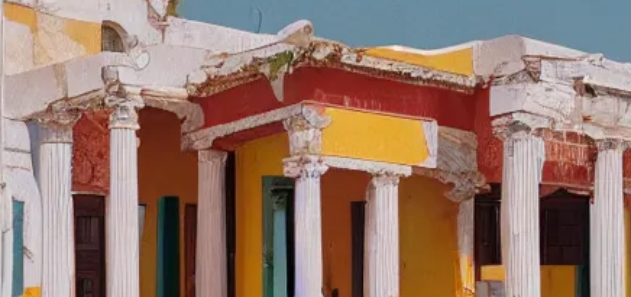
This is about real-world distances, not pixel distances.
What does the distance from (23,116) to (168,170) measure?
119 inches

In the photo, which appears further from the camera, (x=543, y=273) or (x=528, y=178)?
(x=543, y=273)

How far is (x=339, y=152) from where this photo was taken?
1561cm

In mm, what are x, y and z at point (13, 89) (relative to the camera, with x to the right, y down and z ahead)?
(-3834, -756, 16948)

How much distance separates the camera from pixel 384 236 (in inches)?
628

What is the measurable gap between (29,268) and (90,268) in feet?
4.99

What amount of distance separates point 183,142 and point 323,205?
7.54 feet

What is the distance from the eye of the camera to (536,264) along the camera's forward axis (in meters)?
16.0

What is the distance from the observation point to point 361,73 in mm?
15817

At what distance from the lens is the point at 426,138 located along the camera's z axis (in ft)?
54.6

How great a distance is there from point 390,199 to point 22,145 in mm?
4809

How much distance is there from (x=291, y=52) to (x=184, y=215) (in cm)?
500

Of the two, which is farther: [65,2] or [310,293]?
[65,2]

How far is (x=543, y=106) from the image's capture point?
642 inches

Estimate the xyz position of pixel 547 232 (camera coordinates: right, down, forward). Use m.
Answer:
(3.55, 1.28, 20.01)

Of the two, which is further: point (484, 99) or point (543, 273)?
point (543, 273)

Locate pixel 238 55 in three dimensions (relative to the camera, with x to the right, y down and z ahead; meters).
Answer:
(-0.94, -1.13, 16.15)

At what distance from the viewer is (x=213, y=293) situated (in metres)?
17.3

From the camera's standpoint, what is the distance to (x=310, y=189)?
50.3ft

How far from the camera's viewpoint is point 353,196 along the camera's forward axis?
1864cm

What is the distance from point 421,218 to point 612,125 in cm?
304
